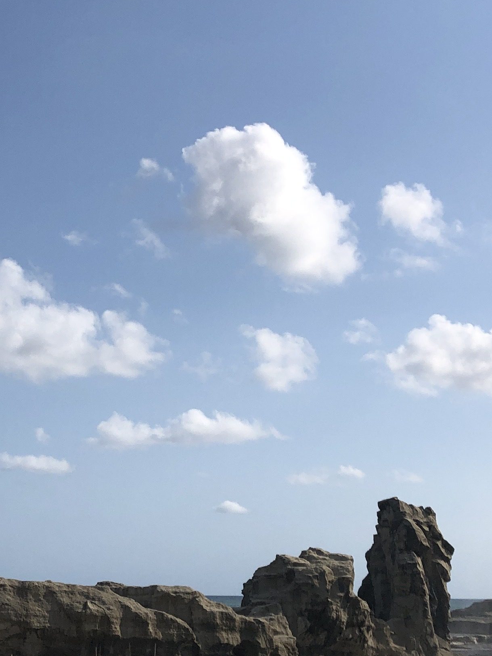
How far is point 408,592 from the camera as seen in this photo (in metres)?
47.1

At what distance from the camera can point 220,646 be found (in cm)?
2692

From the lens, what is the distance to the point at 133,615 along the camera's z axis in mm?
24370

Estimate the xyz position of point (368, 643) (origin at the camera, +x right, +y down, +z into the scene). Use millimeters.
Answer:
(5527, 14645, 40912)

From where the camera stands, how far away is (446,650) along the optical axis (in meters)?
47.3

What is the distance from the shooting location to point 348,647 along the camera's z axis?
130ft

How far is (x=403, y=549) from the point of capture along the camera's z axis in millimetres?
48088

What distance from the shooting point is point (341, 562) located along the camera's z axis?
43437mm

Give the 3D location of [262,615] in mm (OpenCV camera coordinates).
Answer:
(649, 11962, 36180)

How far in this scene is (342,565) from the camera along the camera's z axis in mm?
43122

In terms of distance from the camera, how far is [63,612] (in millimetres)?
22884
